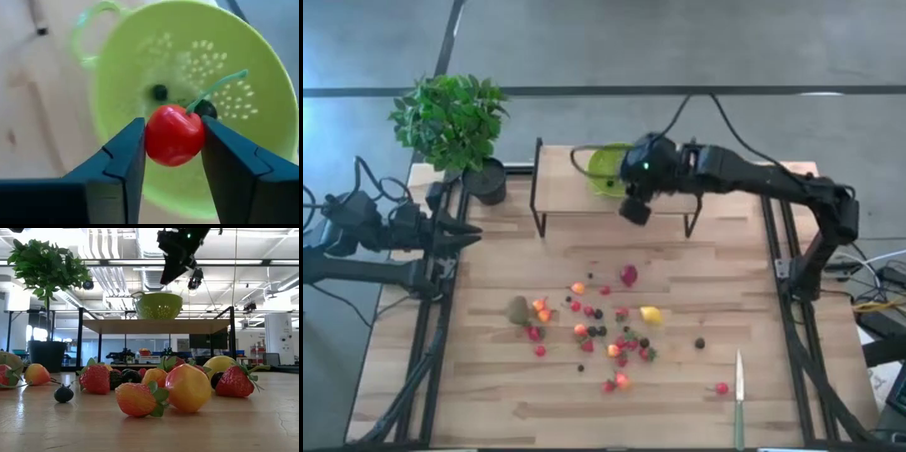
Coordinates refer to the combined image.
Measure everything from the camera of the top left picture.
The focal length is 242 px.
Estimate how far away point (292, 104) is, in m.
0.181
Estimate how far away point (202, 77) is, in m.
0.224
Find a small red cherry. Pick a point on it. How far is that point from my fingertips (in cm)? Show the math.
Where the fingertips would meet: at (178, 131), depth ≈ 10.9 cm
Small red cherry: at (173, 135), depth ≈ 9.5 cm
Ahead = object depth - fingertip depth = 9.5 - 10.9 = -1.4 cm
Right of the fingertips ≈ -0.3 cm
Down from the fingertips ≈ -0.1 cm
Straight-line distance = √(ahead² + right² + down²) = √((-1.4)² + (-0.3)² + (-0.1)²) = 1.4 cm
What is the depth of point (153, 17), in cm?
18.2
